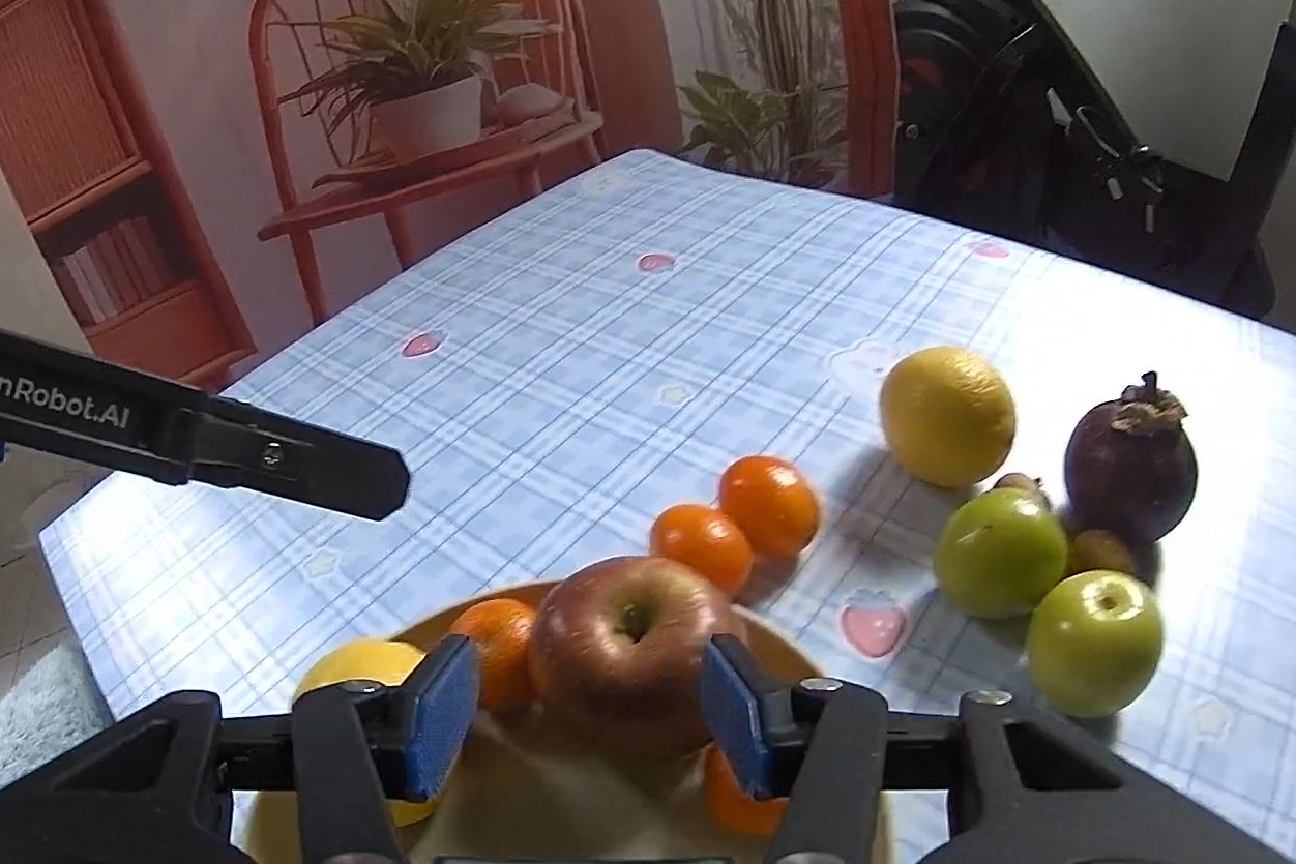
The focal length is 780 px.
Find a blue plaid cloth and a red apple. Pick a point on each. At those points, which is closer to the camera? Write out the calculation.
Blue plaid cloth: pixel (569, 373), depth ~ 41.4 cm
Red apple: pixel (621, 634), depth ~ 21.1 cm
Depths: 21.1 < 41.4
Answer: red apple
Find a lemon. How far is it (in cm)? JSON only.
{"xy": [949, 410], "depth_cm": 26.9}
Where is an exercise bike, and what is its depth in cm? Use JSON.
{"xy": [1012, 139], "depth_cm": 96.1}
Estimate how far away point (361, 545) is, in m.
0.344
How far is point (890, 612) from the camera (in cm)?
26.0
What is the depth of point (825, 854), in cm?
6.0
